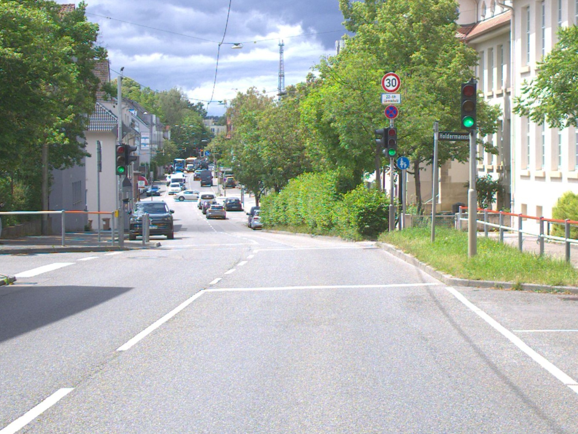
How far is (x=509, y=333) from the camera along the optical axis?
55.1 ft

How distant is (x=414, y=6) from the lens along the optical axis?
70.0 metres

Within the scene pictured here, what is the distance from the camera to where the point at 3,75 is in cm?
4597

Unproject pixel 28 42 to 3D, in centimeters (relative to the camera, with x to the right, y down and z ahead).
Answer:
(-778, -517, 4381)

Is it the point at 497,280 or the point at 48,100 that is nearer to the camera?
the point at 497,280

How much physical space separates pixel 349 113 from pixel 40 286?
68.7 ft

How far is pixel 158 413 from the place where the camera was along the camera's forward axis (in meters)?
10.6

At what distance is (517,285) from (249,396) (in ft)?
39.5

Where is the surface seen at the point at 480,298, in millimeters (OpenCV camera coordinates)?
(2849, 1202, 21773)

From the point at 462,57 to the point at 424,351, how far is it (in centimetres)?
5815

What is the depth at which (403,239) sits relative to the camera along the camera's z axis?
38337 millimetres

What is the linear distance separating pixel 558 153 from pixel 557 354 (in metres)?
41.6

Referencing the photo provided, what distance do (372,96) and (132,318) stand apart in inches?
1118

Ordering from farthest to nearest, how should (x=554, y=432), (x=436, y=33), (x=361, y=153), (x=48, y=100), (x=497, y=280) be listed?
(x=436, y=33) → (x=361, y=153) → (x=48, y=100) → (x=497, y=280) → (x=554, y=432)

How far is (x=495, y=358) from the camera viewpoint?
14.4 metres

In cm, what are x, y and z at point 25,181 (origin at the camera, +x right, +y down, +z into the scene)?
(-1074, -144, 5985)

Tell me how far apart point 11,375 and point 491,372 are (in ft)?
14.1

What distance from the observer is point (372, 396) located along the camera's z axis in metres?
11.5

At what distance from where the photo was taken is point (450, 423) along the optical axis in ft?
33.0

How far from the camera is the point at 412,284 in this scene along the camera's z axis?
83.4ft

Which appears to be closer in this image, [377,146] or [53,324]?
[53,324]

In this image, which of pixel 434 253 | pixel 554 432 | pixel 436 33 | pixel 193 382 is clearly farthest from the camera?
pixel 436 33

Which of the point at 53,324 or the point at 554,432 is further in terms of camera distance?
the point at 53,324
